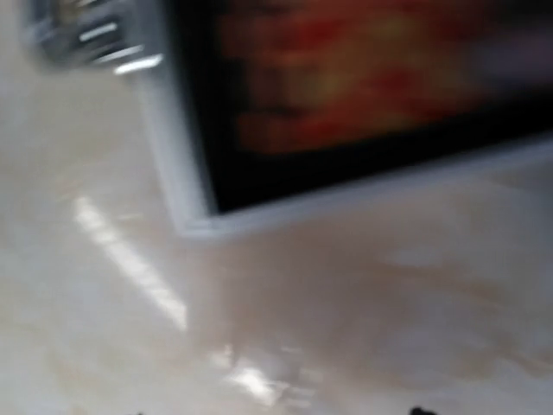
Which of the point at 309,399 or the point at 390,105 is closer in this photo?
the point at 390,105

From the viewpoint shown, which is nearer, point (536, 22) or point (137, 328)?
point (536, 22)

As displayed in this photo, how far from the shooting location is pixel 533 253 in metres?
0.128

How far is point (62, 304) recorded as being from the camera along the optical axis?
133 millimetres

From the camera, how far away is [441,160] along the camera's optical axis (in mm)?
93

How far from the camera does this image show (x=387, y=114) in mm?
86

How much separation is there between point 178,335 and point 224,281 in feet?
0.078

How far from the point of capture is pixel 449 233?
127 mm

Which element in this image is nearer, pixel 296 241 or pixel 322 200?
pixel 322 200

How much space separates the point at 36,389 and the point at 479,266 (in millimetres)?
155

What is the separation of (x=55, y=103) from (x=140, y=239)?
0.049 m

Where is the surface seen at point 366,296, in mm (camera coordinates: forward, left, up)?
(131, -29, -27)

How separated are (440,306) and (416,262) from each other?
17 millimetres

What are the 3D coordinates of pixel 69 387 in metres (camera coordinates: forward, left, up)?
(0.138, 0.070, -0.062)

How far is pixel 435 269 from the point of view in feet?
0.424

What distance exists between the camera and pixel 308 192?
0.094 m

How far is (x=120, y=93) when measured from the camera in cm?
12.1

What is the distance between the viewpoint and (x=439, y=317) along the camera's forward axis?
0.432 ft

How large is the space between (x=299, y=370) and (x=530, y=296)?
0.259 ft

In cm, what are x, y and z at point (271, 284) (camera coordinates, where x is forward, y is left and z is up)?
(13.0, 0.0, -2.3)

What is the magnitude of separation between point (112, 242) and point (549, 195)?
0.136 meters
